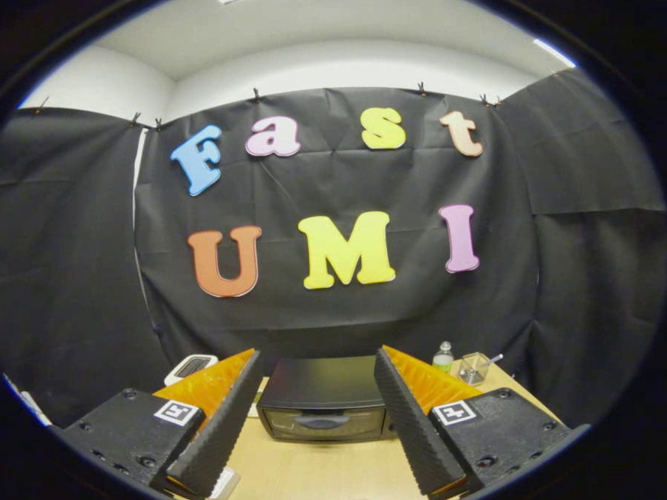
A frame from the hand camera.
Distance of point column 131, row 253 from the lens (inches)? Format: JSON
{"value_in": 29.5}
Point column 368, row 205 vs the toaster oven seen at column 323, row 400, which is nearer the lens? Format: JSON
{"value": "toaster oven seen at column 323, row 400"}
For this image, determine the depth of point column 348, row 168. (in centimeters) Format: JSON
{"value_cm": 90.7}
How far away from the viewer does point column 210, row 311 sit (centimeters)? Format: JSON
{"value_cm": 83.5}
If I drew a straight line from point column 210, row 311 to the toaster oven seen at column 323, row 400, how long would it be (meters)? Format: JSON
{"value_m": 0.644}
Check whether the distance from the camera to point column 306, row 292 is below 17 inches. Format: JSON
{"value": false}
